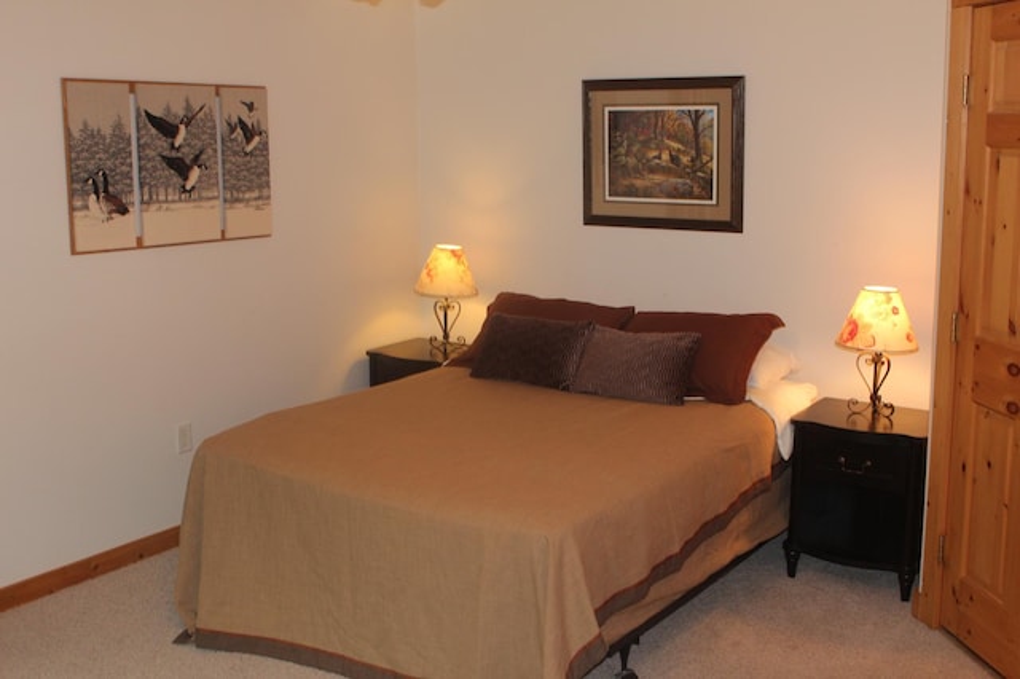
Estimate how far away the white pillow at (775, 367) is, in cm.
453.9
